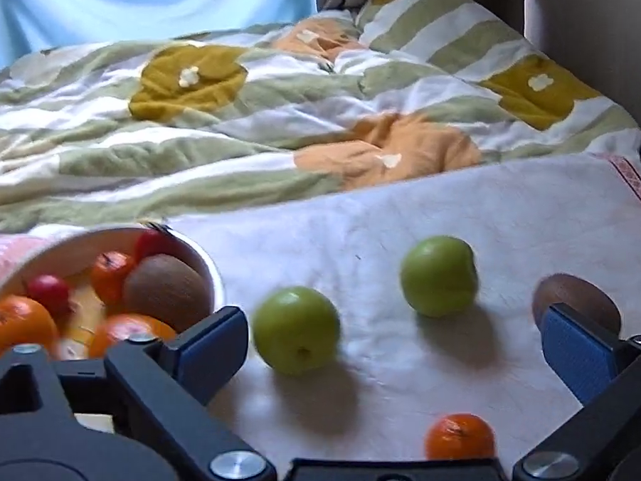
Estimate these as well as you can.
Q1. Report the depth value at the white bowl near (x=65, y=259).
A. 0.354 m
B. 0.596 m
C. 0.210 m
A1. A

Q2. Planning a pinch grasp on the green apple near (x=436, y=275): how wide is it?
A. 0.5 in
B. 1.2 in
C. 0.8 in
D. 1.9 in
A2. D

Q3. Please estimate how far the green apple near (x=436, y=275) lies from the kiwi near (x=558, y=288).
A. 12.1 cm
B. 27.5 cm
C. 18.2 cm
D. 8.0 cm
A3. D

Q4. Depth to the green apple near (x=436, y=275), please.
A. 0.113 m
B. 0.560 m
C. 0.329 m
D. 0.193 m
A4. C

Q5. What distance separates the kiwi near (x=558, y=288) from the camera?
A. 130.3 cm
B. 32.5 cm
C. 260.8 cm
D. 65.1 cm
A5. B

